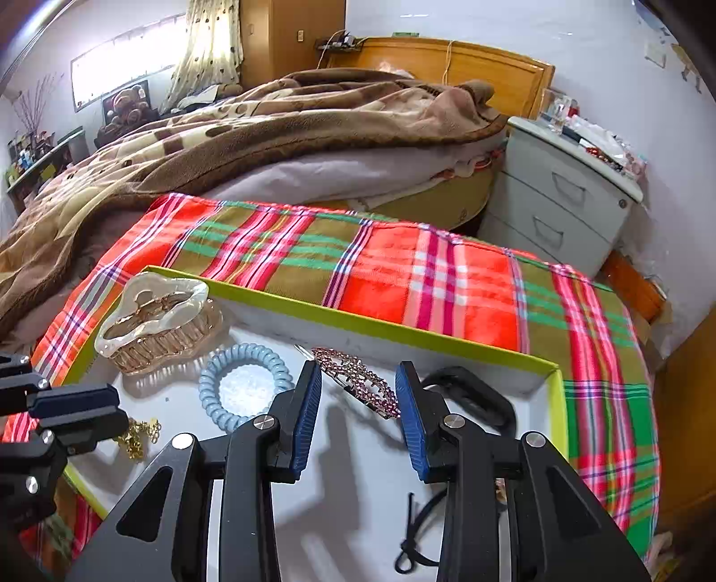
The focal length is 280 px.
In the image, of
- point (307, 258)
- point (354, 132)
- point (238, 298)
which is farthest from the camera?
point (354, 132)

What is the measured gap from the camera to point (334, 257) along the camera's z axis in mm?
199

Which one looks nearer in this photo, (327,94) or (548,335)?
(548,335)

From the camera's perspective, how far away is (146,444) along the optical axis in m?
0.107

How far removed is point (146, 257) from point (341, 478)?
0.245m

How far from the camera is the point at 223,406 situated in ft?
0.425

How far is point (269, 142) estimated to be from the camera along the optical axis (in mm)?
407

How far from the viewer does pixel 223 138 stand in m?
0.377

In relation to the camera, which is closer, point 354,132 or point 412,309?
point 412,309

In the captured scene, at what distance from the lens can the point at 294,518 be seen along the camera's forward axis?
96mm

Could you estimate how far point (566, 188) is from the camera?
496 mm

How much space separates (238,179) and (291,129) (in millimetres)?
142

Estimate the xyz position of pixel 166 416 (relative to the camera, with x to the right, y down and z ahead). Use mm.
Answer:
(-110, 67, 122)

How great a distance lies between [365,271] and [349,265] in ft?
0.041

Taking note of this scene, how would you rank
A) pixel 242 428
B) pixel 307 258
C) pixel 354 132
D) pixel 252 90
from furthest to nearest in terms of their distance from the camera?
pixel 252 90
pixel 354 132
pixel 307 258
pixel 242 428

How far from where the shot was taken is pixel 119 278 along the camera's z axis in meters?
0.187

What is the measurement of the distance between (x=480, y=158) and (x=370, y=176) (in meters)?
0.410

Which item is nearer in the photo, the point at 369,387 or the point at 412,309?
the point at 369,387

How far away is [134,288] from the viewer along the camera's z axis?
0.438 ft

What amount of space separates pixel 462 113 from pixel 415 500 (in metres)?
0.782

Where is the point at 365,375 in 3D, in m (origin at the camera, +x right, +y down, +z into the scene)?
(0.004, 0.035, 0.124)

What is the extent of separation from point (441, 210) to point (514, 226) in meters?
0.242

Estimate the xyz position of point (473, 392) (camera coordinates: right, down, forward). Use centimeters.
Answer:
(6.0, 4.7, 12.7)
